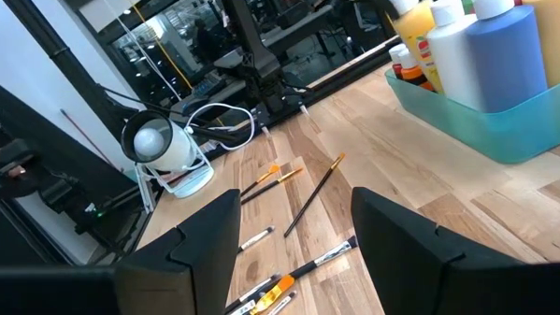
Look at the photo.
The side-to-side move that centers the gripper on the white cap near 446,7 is 15.9 cm right.
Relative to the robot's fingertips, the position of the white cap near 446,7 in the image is higher.
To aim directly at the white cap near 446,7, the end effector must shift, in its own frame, up.
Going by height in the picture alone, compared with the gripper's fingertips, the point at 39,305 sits lower.
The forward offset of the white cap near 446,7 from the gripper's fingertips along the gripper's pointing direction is 22.9 cm.
